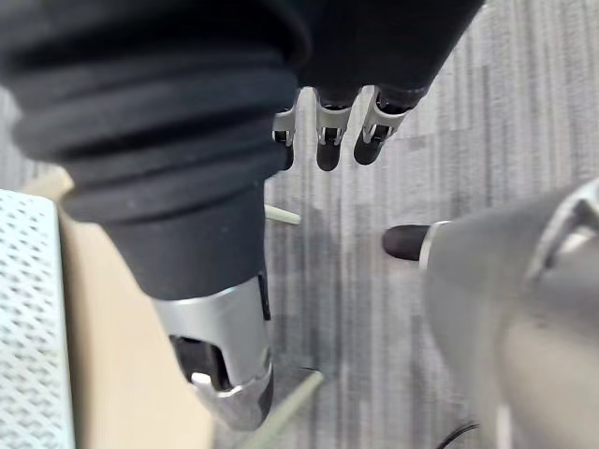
| true distance the laundry basket at pixel column 27, row 328 to pixel column 322, row 185 | 0.51 meters |
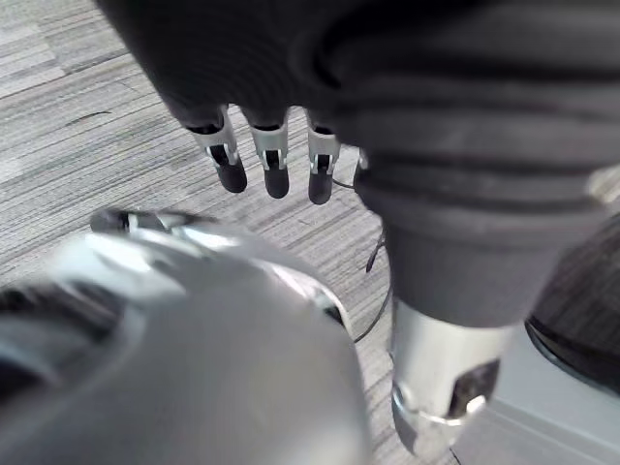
| true distance pixel column 32, row 142 to the floor at pixel column 107, row 116 | 0.12 meters |
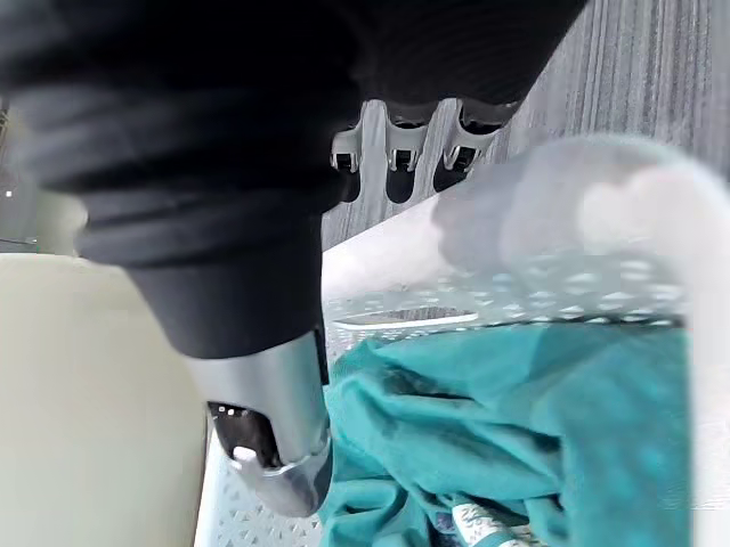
| true distance pixel column 706, row 268 to pixel column 303, row 374 | 0.08 meters |
